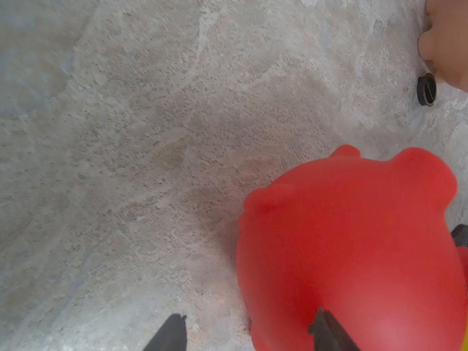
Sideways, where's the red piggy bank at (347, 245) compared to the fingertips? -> 0.037 m right, roughly.
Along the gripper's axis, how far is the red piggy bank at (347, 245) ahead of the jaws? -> Approximately 0.017 m.
